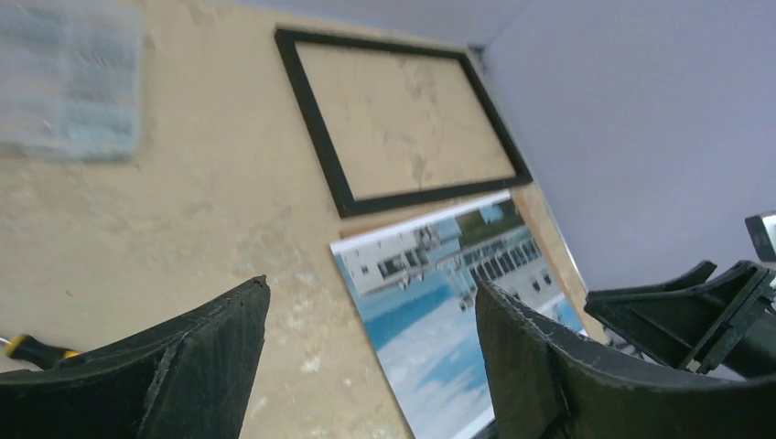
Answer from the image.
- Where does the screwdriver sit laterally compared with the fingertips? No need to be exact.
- 30 centimetres to the left
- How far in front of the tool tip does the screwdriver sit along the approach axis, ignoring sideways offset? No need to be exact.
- 6 centimetres
